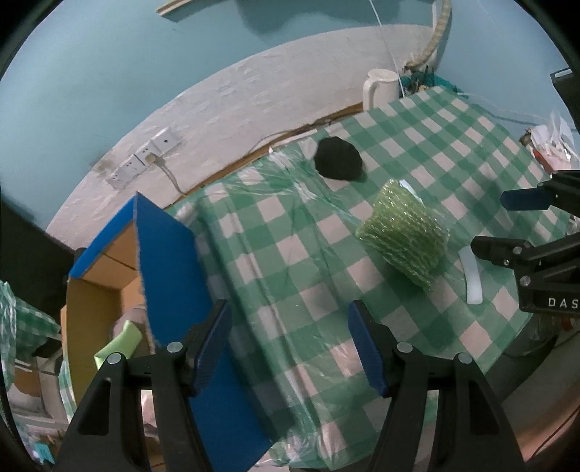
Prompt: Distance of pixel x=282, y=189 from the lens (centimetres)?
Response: The depth is 30.1 cm.

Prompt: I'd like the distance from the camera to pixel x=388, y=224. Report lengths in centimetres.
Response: It's about 19.8 cm away.

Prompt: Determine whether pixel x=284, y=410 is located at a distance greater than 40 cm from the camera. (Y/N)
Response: N

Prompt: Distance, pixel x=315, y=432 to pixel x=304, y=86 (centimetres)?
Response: Straight line: 95.4 cm.

